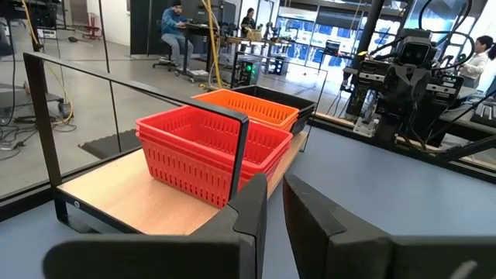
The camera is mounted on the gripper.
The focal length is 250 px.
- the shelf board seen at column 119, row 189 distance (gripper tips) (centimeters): 23
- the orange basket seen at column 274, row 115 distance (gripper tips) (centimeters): 34
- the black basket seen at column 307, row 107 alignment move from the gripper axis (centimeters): 10 right and 5 down
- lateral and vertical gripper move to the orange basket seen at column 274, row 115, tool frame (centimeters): 3 right and 5 down
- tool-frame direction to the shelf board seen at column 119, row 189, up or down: down
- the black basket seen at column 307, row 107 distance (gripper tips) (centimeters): 40
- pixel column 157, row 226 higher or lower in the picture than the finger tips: lower
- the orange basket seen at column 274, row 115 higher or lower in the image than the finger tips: higher
